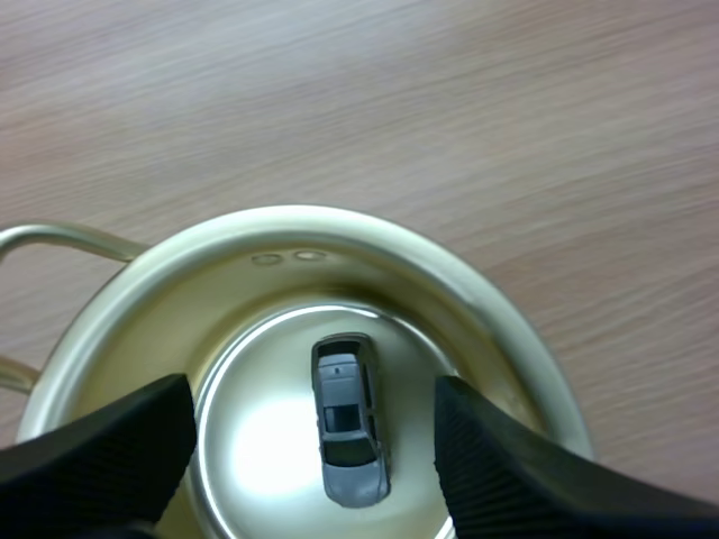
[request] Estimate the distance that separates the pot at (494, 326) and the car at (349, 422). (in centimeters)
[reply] 6.8
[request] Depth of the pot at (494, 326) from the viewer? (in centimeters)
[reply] 11.8
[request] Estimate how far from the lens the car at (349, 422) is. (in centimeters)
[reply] 15.6
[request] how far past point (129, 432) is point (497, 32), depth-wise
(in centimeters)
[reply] 12.0
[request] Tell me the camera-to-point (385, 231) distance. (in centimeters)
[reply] 12.4
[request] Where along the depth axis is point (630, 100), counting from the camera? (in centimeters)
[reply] 19.0
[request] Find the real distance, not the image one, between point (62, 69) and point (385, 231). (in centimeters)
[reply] 22.7
